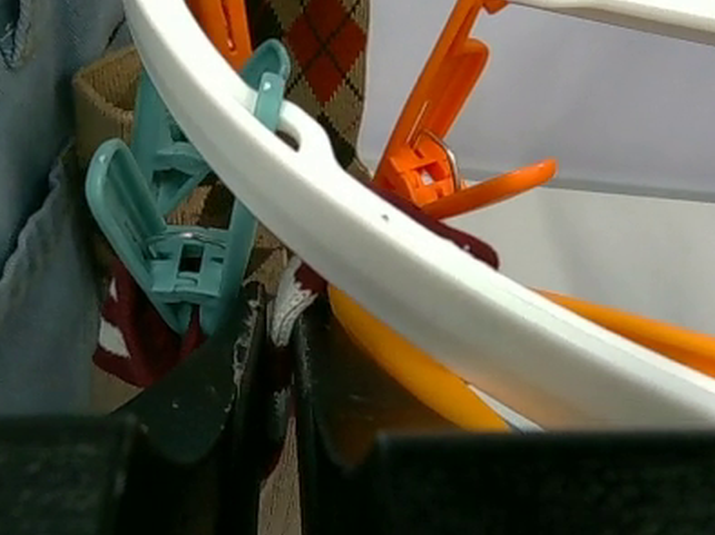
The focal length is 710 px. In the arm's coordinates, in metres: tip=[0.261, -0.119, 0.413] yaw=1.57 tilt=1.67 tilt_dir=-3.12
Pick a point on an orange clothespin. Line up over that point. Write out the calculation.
Orange clothespin: at (420, 167)
Where the gripper would land: below the image
Offset right in the image ≈ 0.031 m
Offset up in the image ≈ 0.028 m
Image right, in the arm's axes = (cos(yaw), sin(yaw)) = (cos(1.57), sin(1.57)) = (0.001, 1.000)
Image up, in the arm's axes = (-sin(yaw), cos(yaw)) = (-1.000, 0.001)
Move = offset right × image right + offset up × image up = 0.031 × (0.001, 1.000) + 0.028 × (-1.000, 0.001) = (-0.028, 0.031) m
New position = tip + move = (0.261, -0.119) + (-0.028, 0.031) = (0.233, -0.088) m
Distance to move = √((-0.028)² + 0.031²) = 0.042 m
Lined up to begin with (within 0.02 m)? 0.042 ≥ 0.02, so no
